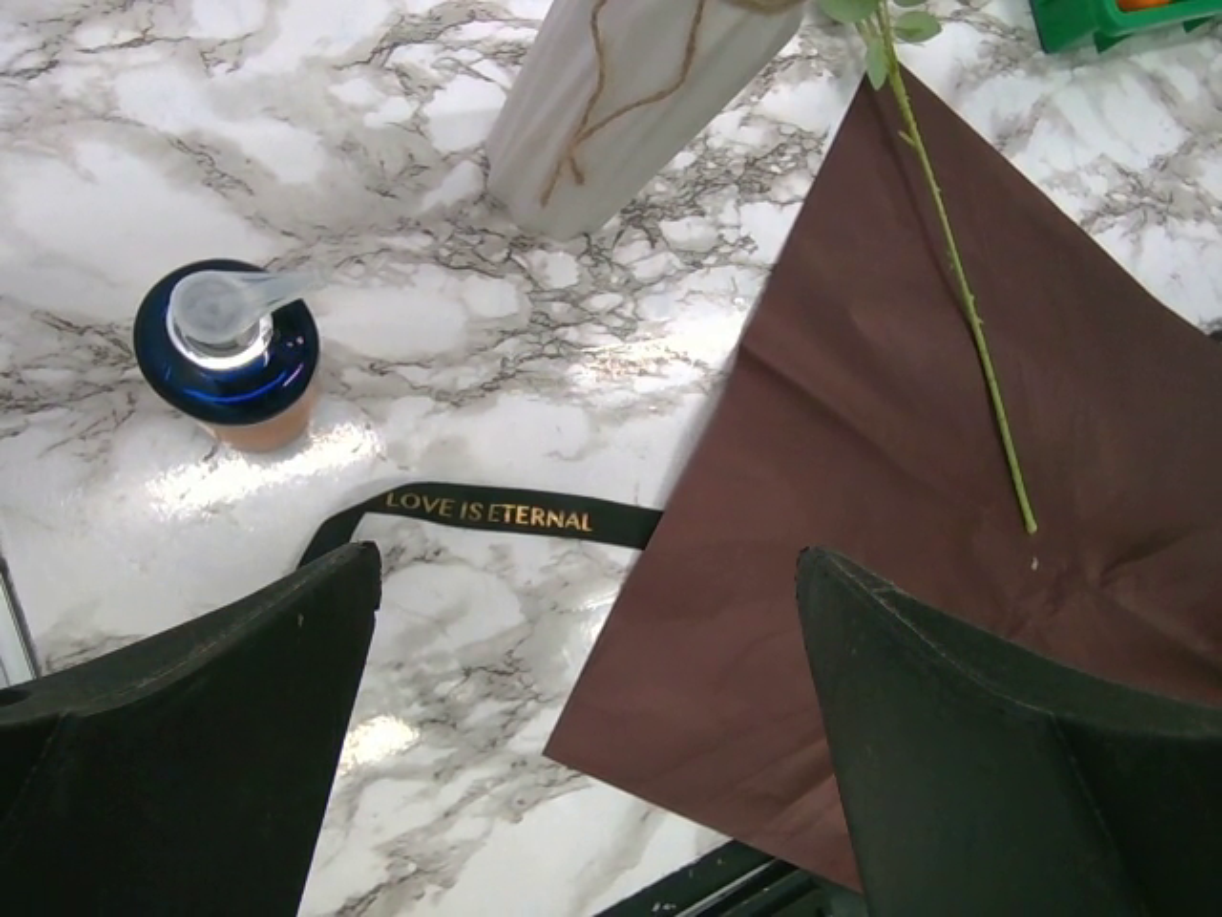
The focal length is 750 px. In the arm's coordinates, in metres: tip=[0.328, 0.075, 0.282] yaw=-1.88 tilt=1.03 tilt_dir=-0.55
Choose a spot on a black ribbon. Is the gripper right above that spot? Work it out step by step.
Black ribbon: at (516, 511)
Spot straight below the gripper: (421, 555)
Gap right in the image ≈ 0.050 m
Gap up in the image ≈ 0.023 m
Image right, in the arm's axes = (cos(yaw), sin(yaw)) = (cos(-1.88), sin(-1.88)) = (-0.304, -0.953)
Image up, in the arm's axes = (-sin(yaw), cos(yaw)) = (0.953, -0.304)
Move = gap right · image right + gap up · image up = 0.050 · (-0.304, -0.953) + 0.023 · (0.953, -0.304) = (0.007, -0.055) m
Target = tip + move = (0.328, 0.075) + (0.007, -0.055) = (0.335, 0.020) m
Length of the move = √(0.007² + (-0.055)²) = 0.055 m
Lined up (within 0.02 m)? 0.055 ≥ 0.02, so no
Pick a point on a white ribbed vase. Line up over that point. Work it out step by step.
White ribbed vase: at (646, 33)
Spot straight below the gripper: (421, 555)
Gap right in the image ≈ 0.047 m
Gap up in the image ≈ 0.177 m
Image right, in the arm's axes = (cos(yaw), sin(yaw)) = (cos(-1.88), sin(-1.88)) = (-0.304, -0.953)
Image up, in the arm's axes = (-sin(yaw), cos(yaw)) = (0.953, -0.304)
Move = gap right · image right + gap up · image up = 0.047 · (-0.304, -0.953) + 0.177 · (0.953, -0.304) = (0.154, -0.099) m
Target = tip + move = (0.328, 0.075) + (0.154, -0.099) = (0.482, -0.024) m
Length of the move = √(0.154² + (-0.099)²) = 0.183 m
Lined up already (within 0.02 m)? 0.183 ≥ 0.02, so no
